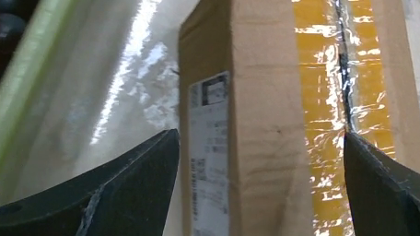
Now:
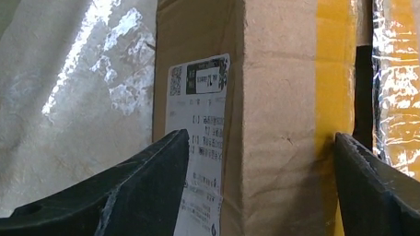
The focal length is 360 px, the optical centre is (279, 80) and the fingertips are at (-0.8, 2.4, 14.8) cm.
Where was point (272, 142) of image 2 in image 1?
[263, 134]
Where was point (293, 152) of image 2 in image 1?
[283, 141]
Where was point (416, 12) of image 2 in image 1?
[378, 25]
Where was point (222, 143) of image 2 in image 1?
[227, 139]
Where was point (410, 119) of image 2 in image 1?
[377, 112]
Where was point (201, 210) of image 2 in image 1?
[216, 196]
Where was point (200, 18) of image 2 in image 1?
[207, 46]
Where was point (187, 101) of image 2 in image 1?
[203, 111]
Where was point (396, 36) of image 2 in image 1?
[361, 46]
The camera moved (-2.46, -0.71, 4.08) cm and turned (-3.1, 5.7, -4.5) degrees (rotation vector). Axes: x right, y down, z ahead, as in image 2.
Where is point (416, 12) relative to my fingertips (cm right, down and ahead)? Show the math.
In image 1: (378, 25)
Lens distortion: small
Corrected for the turn = (378, 25) rotated by (3.1, -5.7, 4.5) degrees = (346, 13)
Shift in x = 346 − 416 = -70 px
Pixels from centre = 346 − 279 = 67 px
Depth = (focal length × move right − pixels from centre × move ahead) / shift = (360 × (-2.46) − 67 × 4.08) / (-70) = (-885.6 − 273.36) / (-70) = -1158.96 / (-70) = 16.6 cm
Right of the camera = (x − centre x) × depth / focal length = (416 − 279) × 16.6 / 360 = 6.3 cm
Down from the camera = (y − centre y) × depth / focal length = (12 − 80) × 16.6 / 360 = -3.1 cm
Offset = (right, down, depth) − fingertips = (6.3, -3.1, 16.6) − (-0.8, 2.4, 14.8) = (7.1, -5.5, 1.8) cm
Is that point where the fingertips would close? no
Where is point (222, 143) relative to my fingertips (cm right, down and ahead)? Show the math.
In image 1: (227, 139)
Lens distortion: small
Corrected for the turn = (227, 139) rotated by (3.1, -5.7, 4.5) degrees = (187, 114)
Shift in x = 187 − 222 = -35 px
Pixels from centre = 187 − 279 = -92 px
Depth = (focal length × move right − pixels from centre × move ahead) / shift = (360 × (-2.46) − (-92) × 4.08) / (-35) = (-885.6 − (-375.36)) / (-35) = -510.24 / (-35) = 14.6 cm
Right of the camera = (x − centre x) × depth / focal length = (222 − 279) × 14.6 / 360 = -2.3 cm
Down from the camera = (y − centre y) × depth / focal length = (143 − 80) × 14.6 / 360 = 2.6 cm
Offset = (right, down, depth) − fingertips = (-2.3, 2.6, 14.6) − (-0.8, 2.4, 14.8) = (-1.5, 0.2, -0.2) cm
Is that point where the fingertips would close? yes
